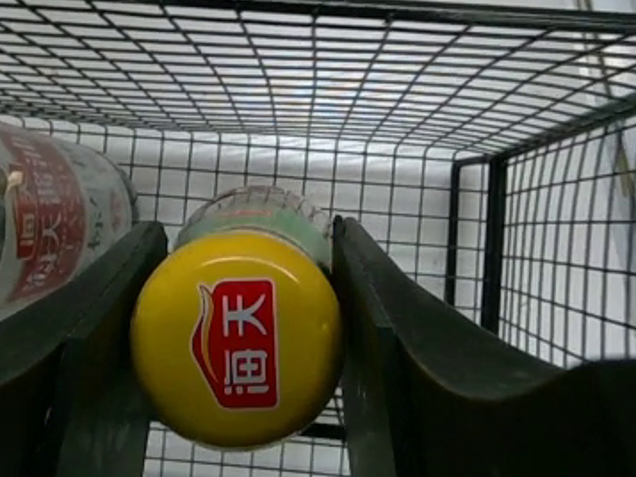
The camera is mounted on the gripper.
**Give your best guess for how wide the bottle @ [234, 326] is. (in centimetres) Answer in JSON.**
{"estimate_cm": 3}

**depth from camera for the bottle @ [234, 326]
(in centimetres) Answer in JSON.**
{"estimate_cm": 10}

